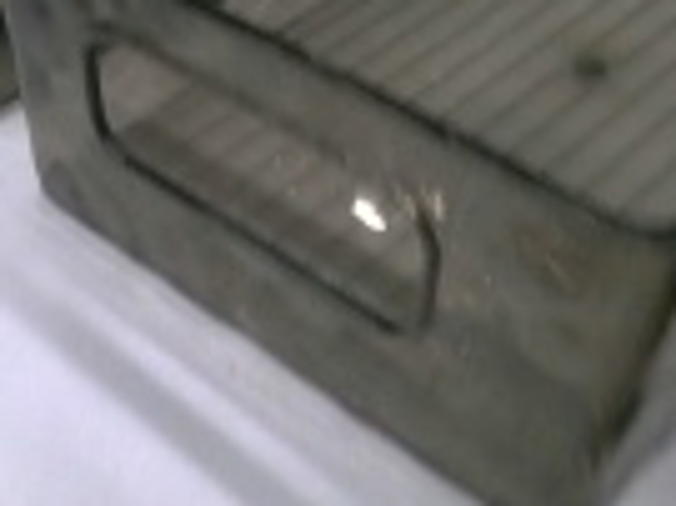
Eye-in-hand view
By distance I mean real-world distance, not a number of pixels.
The spot at (598, 313) lies at a distance from the spot at (332, 47) of about 16.5 centimetres.
The distance between the lens and the spot at (237, 152) is 20.0 centimetres.
The spot at (127, 328) is at a depth of 22.9 centimetres.
